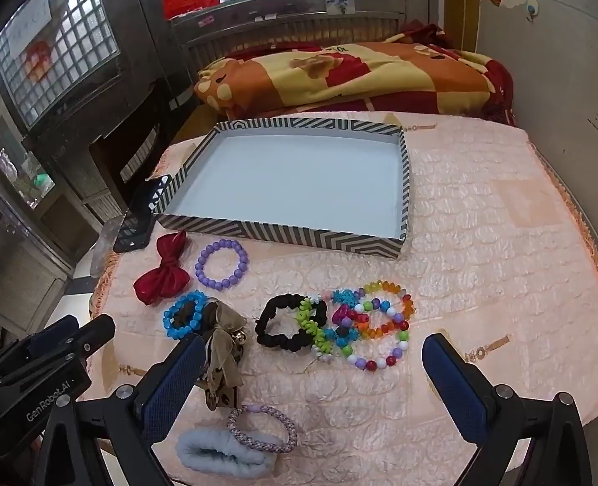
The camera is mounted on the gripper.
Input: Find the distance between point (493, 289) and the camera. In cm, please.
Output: 22.4 centimeters
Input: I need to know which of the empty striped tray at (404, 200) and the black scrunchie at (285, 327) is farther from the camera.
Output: the empty striped tray
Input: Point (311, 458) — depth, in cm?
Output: 16.3 centimeters
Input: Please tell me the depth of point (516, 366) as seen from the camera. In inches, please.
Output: 6.7 inches
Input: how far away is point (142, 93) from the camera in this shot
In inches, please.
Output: 24.4 inches
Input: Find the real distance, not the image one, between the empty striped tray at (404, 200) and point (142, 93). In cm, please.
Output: 84.6 centimeters
